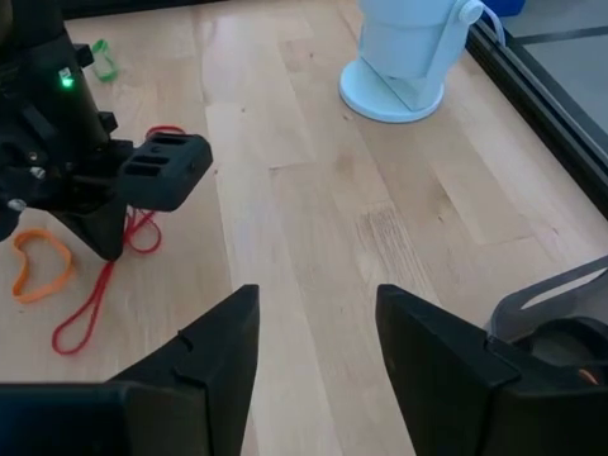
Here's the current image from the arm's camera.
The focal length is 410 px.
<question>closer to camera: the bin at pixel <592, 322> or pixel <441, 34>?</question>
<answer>the bin at pixel <592, 322></answer>
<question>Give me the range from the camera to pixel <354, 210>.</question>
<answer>33.4cm</answer>
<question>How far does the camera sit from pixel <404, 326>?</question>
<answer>8.8cm</answer>
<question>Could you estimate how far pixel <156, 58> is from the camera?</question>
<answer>44.9cm</answer>
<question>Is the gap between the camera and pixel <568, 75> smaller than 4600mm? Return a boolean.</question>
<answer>true</answer>
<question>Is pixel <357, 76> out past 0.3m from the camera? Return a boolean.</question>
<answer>true</answer>
